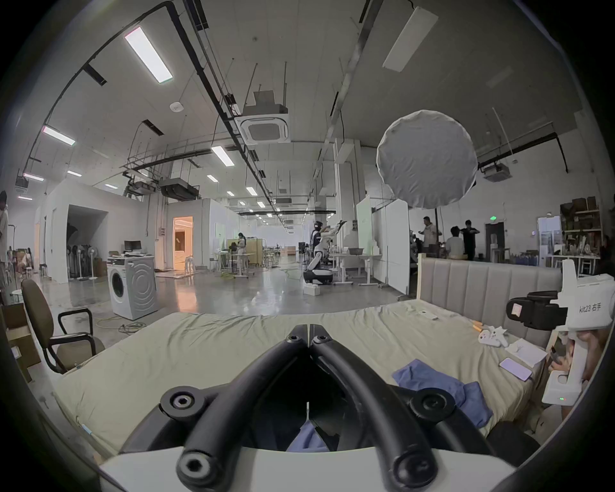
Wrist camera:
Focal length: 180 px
Is the spot at pixel column 215, row 178 nearer than 20 meters to the camera or not?
Answer:
yes
What's the camera's distance to the spot at pixel column 210, row 261? Answer in metres. Round it.
Answer:
~6.4 meters
Please give distance of the spot at pixel column 207, row 308 from the spot at pixel column 210, row 261. Answer in metres. Round it.
Answer:
~4.3 meters
Depth estimate for the spot at pixel column 397, row 151, please. Answer in metres. Round it.
Answer:
~1.2 meters
Quick one: depth of the spot at pixel column 268, row 146? Answer in metres. Round it.
Answer:
~6.6 meters
The spot at pixel column 268, row 146 and the spot at pixel column 175, row 177: distance? Answer in metres. Round it.
Answer:
~4.1 meters
Now find how far the spot at pixel column 397, row 151 is from the spot at pixel column 215, row 178. Answer in metres. Round it.
Answer:
~8.1 meters
Where along the depth axis is the spot at pixel column 207, row 308, counting from the camera? Answer in metres. Round it.
Answer:
~2.6 meters
